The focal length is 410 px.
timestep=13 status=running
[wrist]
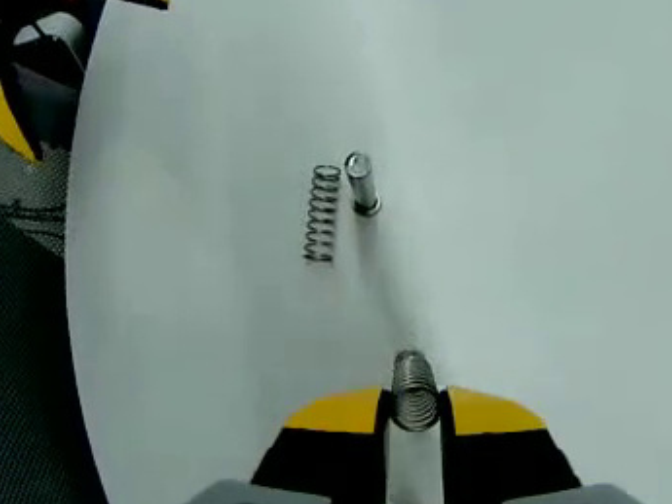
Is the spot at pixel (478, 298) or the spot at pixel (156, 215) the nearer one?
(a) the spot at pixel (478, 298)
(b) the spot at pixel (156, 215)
a
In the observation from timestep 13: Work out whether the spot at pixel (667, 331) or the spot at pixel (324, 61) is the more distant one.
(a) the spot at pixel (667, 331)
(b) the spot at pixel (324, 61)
b
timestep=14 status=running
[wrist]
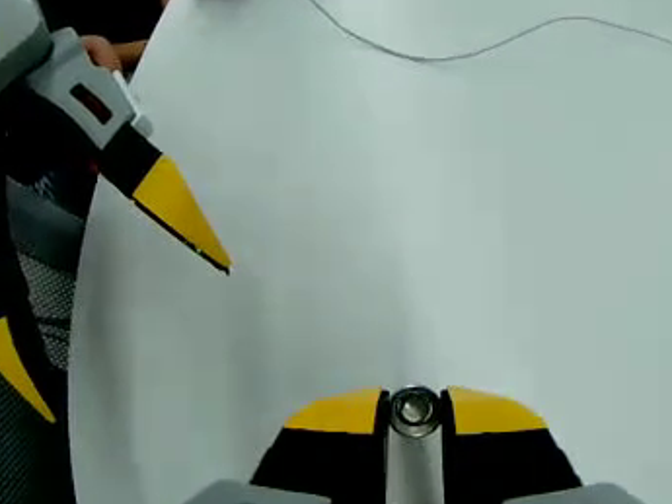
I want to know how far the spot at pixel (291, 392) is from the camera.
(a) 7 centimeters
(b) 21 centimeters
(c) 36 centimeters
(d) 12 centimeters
b
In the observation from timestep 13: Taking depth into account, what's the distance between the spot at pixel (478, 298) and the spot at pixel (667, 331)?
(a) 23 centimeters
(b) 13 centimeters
b
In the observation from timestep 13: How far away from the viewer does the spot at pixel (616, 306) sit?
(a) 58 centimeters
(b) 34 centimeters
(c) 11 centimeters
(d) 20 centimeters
d
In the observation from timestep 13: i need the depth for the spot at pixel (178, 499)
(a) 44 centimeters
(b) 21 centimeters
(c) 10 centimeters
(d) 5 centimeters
b
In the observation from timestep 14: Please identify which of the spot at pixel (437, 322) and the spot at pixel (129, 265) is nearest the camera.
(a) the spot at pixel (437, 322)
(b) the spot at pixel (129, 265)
a
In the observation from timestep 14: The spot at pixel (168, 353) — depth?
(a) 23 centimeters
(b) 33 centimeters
a
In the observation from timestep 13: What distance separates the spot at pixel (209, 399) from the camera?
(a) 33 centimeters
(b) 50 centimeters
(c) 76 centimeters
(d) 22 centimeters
d
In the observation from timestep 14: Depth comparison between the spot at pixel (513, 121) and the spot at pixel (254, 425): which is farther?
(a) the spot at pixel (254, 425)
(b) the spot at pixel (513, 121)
b
